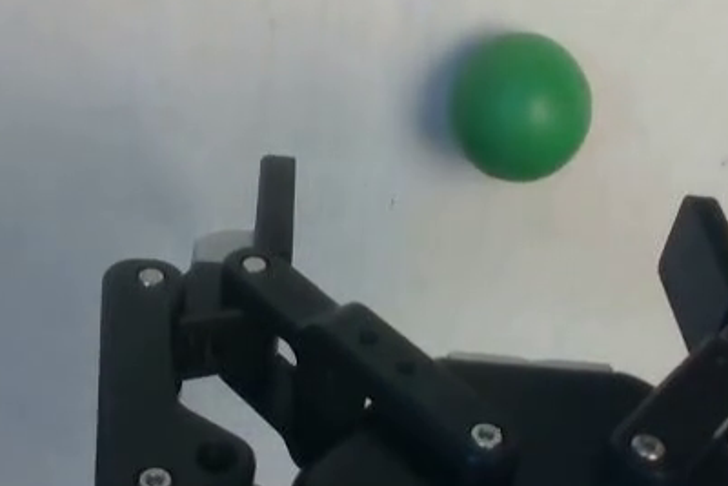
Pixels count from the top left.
(1) Would you mind estimating how wide the ball located at (521,104) is? Answer in cm.
Solution: around 4.1 centimetres
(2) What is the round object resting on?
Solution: A pale, whitish surface.
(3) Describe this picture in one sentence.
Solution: A black robotic gripper with open jaws is held over a pale surface with a smooth green ball on it.
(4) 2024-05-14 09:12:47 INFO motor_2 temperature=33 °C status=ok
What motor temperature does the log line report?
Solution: 33 °C
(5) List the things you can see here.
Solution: A green ball, a black gripper with screws, a pale surface.
